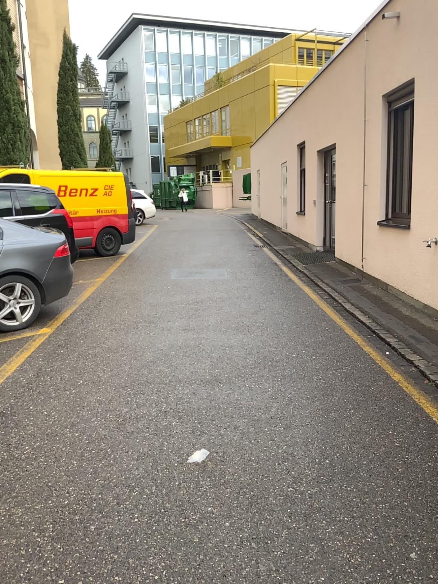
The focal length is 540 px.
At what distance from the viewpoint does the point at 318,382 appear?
4.30 metres

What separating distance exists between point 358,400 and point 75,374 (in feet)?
7.34

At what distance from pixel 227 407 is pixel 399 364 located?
177cm

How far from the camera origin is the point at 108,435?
11.1 ft

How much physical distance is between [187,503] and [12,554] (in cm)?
82

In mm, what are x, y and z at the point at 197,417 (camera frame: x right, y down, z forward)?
(-147, 849, 3641)

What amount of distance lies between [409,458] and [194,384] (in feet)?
5.53

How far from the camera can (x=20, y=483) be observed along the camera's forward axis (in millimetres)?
2865

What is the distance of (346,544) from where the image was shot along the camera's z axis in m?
2.39

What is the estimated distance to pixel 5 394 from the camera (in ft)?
13.3

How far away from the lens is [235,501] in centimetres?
271

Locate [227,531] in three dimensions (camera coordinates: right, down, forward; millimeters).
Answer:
(39, 1096, 2473)

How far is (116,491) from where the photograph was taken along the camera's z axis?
9.14ft

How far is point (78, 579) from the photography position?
218cm

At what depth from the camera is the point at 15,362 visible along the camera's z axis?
4658 mm

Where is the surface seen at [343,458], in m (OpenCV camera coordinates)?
(0.72, 0.96, 3.13)

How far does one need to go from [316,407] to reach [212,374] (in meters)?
0.95

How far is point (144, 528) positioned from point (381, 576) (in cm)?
105
